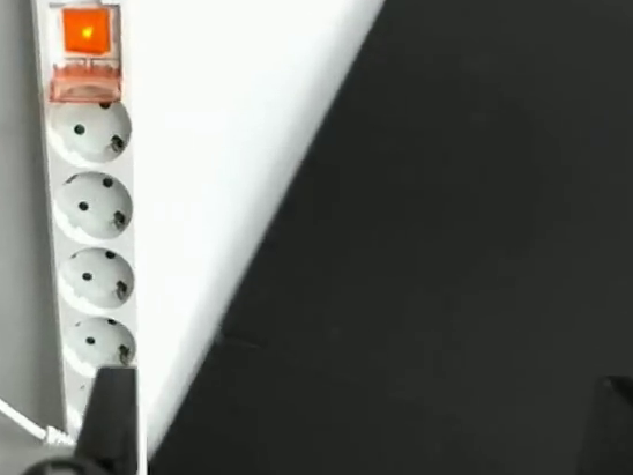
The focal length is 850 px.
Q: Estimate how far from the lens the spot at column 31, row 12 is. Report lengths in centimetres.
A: around 42.5 cm
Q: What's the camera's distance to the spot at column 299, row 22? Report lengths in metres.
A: around 0.454 m
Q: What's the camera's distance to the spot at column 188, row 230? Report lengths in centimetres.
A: around 48.8 cm
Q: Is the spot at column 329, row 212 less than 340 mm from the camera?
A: no
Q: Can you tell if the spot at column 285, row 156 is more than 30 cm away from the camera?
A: yes
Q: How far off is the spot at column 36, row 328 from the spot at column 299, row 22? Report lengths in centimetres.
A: around 23.4 cm
